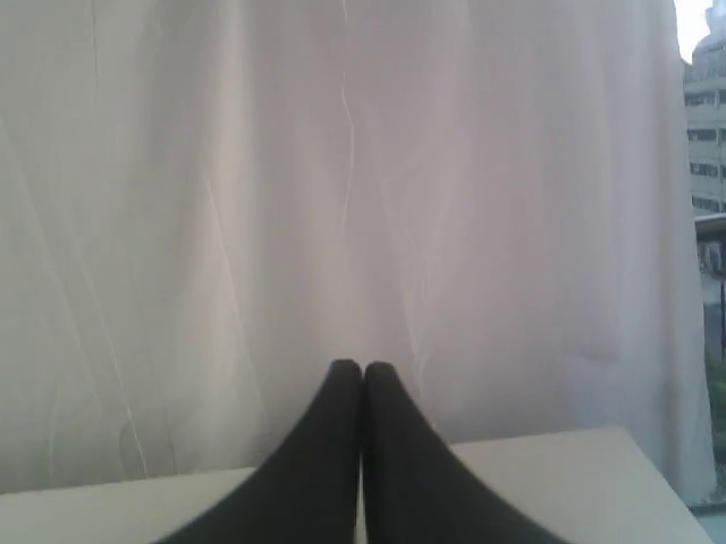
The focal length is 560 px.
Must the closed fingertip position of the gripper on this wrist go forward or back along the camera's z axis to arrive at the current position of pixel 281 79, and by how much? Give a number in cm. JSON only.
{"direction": "forward", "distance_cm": 47.5}

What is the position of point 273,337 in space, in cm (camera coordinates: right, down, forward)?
(-10.7, 10.9, 68.1)

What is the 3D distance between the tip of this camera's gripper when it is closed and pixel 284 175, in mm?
525

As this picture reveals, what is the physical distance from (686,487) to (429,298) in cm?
43.8

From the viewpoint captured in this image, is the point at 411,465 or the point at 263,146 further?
the point at 263,146

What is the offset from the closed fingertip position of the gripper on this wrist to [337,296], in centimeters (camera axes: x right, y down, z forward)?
(-2.9, 2.7, 55.1)

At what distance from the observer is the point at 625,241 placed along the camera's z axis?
0.669 metres

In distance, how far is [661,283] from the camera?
682 mm

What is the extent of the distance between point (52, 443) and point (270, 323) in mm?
326

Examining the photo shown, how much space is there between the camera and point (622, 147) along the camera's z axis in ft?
2.106

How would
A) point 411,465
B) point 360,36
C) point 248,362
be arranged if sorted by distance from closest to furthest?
point 411,465 < point 360,36 < point 248,362

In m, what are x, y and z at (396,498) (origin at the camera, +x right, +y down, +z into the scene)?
(0.004, 0.028, 0.063)

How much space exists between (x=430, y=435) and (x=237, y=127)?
0.568 metres

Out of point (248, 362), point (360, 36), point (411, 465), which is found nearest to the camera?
point (411, 465)

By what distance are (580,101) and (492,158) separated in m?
0.111

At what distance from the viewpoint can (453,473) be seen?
6.9 cm

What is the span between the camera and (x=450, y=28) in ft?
1.952

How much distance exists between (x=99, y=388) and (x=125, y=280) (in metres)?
0.151

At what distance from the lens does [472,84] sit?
61.1cm

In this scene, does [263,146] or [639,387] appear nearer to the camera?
[263,146]

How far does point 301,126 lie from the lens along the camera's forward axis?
0.610 m

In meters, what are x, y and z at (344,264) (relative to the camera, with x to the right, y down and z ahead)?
(-0.021, 0.020, 0.662)

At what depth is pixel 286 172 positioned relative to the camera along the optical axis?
0.625 metres

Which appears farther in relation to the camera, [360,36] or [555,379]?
[555,379]

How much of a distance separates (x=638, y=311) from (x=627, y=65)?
0.963ft

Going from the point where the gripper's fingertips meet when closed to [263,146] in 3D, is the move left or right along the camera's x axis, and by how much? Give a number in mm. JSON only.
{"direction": "left", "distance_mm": 107}

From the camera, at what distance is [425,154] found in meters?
0.628
